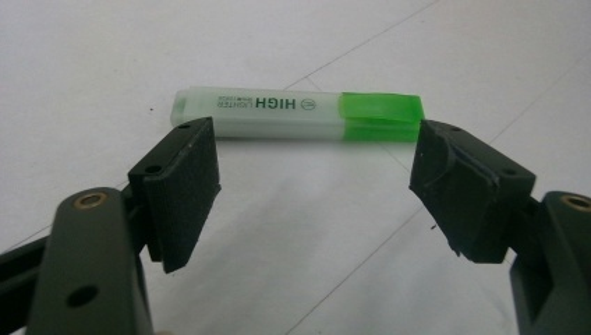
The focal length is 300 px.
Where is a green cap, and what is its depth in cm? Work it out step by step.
Location: (382, 115)
Opposite edges: (340, 116), (423, 116)
Span in the image = 423 − 340 = 83 px
True span ≈ 4.0 cm
Depth = focal length × true span ÷ span in the image = 300 × 4.0 ÷ 83 = 14.5 cm
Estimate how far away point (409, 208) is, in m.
0.14
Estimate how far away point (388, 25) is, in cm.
19.8
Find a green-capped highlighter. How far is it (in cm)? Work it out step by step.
Location: (252, 113)
Opposite edges: (296, 137), (298, 92)
Span in the image = √((298 − 296)² + (137 − 92)²) = 45 px
True span ≈ 2.2 cm
Depth = focal length × true span ÷ span in the image = 300 × 2.2 ÷ 45 = 14.7 cm
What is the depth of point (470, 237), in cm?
8.2
